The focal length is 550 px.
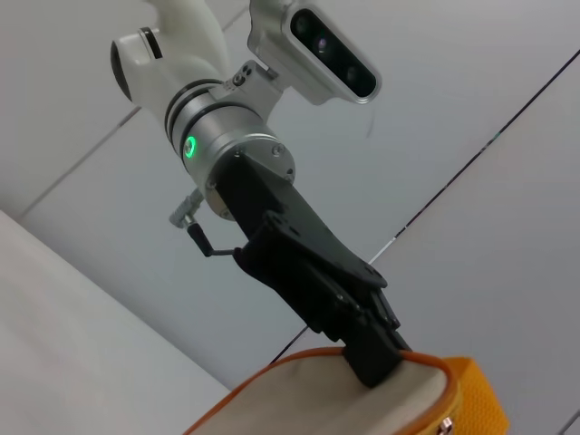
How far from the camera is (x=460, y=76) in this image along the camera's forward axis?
79.1cm

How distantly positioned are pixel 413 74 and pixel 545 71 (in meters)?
0.209

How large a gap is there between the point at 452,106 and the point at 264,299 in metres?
0.392

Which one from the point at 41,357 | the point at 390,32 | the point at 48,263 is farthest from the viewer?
the point at 390,32

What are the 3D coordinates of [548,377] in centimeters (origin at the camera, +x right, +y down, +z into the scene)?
(34.4, 21.6, 75.5)

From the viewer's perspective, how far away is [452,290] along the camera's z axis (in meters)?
0.779

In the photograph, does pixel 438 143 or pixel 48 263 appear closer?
pixel 48 263

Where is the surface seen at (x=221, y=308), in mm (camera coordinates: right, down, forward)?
(-106, 127, 777)

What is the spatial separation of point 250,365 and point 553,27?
26.08 inches

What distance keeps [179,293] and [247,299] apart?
0.097 m

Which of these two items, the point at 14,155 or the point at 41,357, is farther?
the point at 14,155

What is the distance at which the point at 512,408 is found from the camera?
771 millimetres

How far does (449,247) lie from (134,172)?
440 millimetres

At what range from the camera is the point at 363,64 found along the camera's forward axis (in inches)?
12.59

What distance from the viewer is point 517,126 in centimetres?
79.6

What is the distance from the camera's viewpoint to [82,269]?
70.2 cm

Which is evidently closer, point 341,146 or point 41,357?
point 41,357

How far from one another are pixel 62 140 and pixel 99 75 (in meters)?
0.089

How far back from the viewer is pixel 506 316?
2.521 ft

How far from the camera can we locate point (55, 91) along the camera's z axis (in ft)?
2.098

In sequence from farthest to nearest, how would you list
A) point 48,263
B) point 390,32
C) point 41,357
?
1. point 390,32
2. point 48,263
3. point 41,357

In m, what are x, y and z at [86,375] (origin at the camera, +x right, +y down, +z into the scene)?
(-0.187, 0.140, 0.495)

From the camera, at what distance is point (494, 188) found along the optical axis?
788 millimetres
